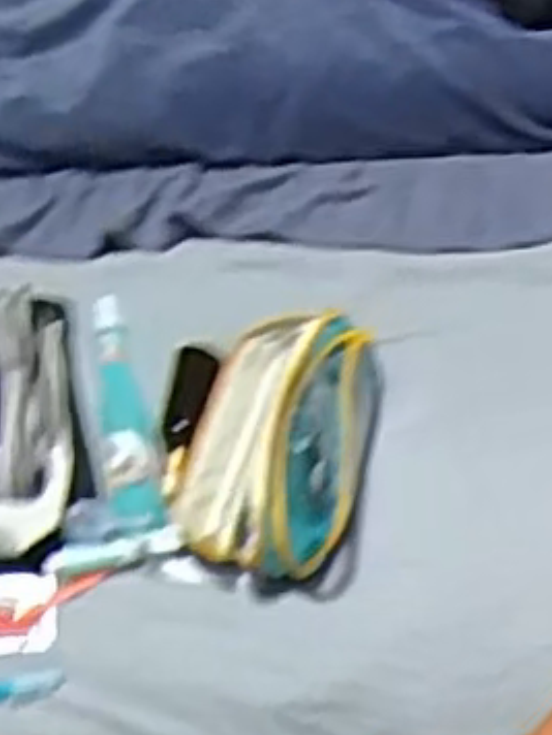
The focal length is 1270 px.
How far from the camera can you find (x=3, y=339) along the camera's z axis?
1.079m

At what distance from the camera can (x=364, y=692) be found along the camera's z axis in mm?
967

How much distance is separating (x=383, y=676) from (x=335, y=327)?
294 mm

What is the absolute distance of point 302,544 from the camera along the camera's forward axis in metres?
0.963

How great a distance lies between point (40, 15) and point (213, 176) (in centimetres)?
23.1

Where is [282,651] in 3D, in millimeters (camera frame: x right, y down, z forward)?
(4, 224, 982)

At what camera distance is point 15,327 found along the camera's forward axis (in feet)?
3.591

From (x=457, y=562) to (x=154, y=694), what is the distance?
10.68 inches

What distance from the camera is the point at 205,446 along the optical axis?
3.590 feet

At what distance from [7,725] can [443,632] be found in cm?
35.0

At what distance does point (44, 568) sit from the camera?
1023 mm

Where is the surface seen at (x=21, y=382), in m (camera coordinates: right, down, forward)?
(-0.206, 0.015, 1.056)

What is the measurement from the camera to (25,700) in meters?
0.973

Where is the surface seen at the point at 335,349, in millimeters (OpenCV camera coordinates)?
(50, -13, 1049)

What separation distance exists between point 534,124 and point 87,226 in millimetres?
428

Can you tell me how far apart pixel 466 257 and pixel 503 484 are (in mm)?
220

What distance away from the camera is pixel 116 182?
1.240 metres

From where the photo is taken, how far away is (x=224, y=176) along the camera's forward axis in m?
1.241
